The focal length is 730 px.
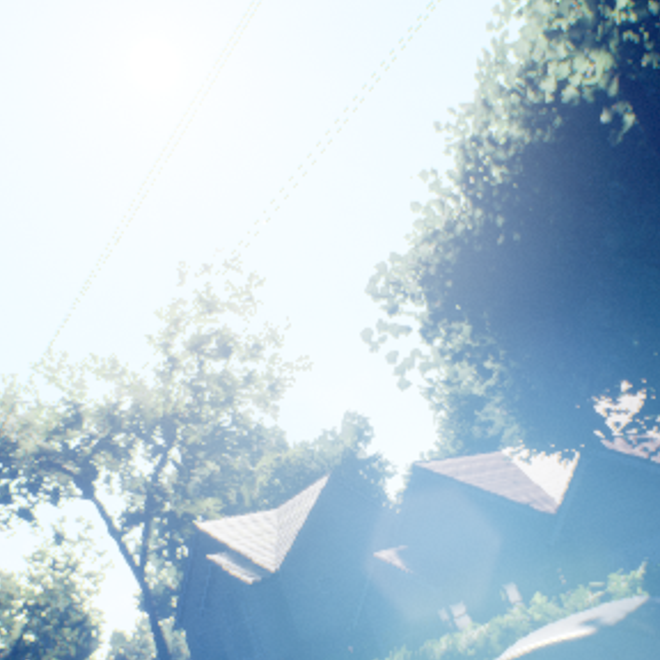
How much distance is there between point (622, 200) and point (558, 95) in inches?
81.1

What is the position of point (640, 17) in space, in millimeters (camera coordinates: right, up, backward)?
(2946, 2866, -7295)

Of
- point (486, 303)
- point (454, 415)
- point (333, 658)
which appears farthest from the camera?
point (454, 415)

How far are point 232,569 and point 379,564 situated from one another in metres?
9.56

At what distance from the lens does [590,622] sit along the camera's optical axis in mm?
7226

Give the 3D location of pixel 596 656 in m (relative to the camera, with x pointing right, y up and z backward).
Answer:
(2.70, -3.29, -6.81)

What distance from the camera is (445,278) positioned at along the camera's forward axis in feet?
39.1

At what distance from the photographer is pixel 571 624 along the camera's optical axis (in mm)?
7455

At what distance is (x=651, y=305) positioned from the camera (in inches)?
426

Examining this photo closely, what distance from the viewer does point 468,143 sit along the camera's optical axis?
12.5 m

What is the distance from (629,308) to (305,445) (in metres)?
69.4

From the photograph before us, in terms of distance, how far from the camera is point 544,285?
10.4m

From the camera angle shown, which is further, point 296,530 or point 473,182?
point 296,530

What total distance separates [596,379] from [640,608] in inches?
209

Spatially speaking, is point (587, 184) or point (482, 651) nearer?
point (587, 184)

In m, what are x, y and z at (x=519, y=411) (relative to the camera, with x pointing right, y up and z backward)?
(4.19, -1.85, -15.83)

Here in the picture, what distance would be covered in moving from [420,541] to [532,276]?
19144 millimetres

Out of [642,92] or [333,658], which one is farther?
[333,658]

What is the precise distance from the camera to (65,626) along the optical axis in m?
47.7

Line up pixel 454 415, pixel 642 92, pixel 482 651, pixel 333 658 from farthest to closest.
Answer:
pixel 454 415 → pixel 333 658 → pixel 482 651 → pixel 642 92

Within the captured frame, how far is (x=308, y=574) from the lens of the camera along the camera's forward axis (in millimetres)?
34761

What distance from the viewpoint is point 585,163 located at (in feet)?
39.3

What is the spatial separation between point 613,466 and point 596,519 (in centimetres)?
168
